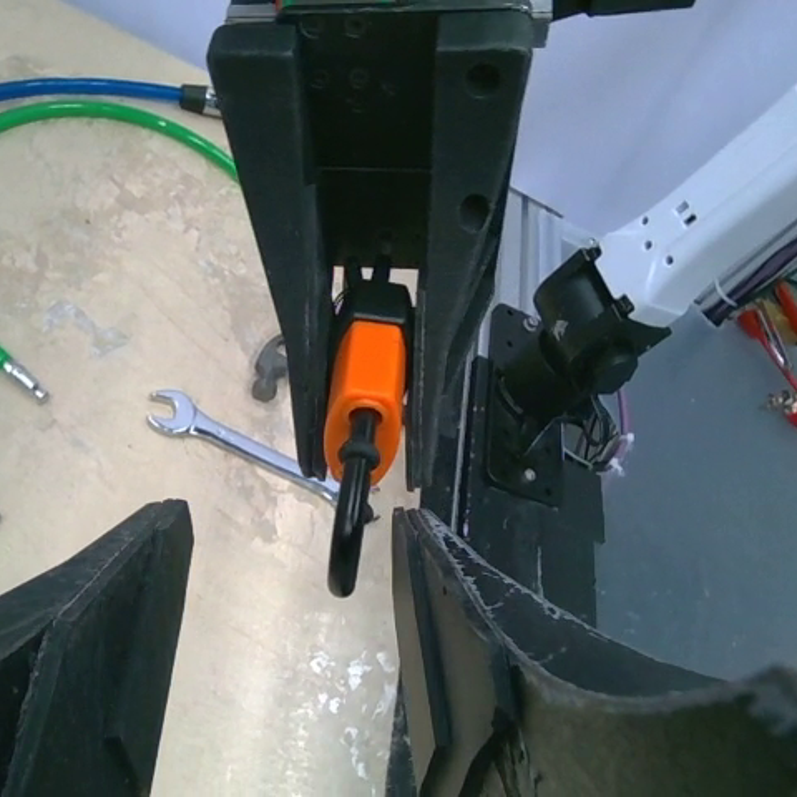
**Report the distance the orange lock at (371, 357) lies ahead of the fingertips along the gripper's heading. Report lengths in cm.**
Around 5.4 cm

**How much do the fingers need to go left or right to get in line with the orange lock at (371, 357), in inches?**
Right: 0.8 in

